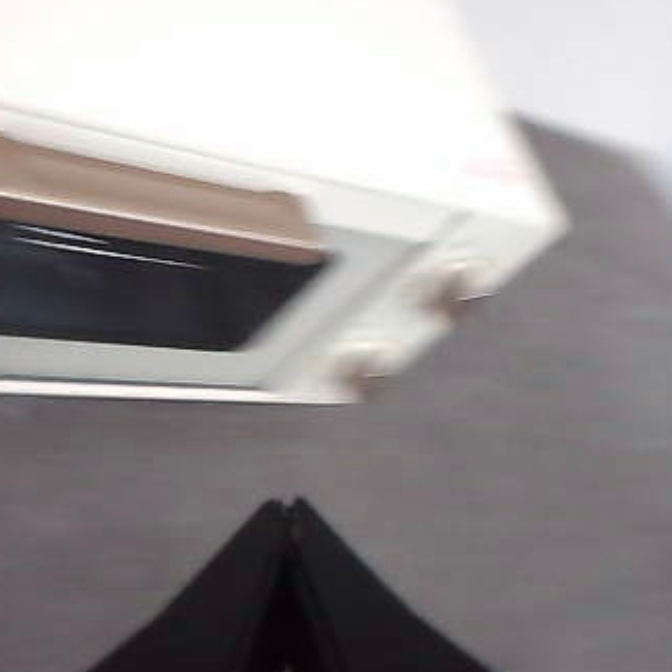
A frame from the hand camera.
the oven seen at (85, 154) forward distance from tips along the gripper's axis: 7.5 inches
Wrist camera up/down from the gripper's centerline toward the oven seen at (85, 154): Up
